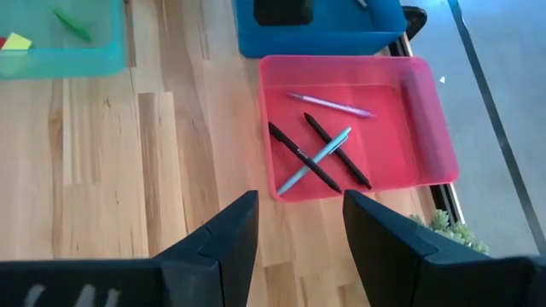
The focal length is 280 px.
Ignoring sideways offset, the pink bin located at (350, 128) is ahead of the fingertips along the gripper's axis by 29.2 cm.
The lateral correction needed for the pink bin located at (350, 128) is to the right.
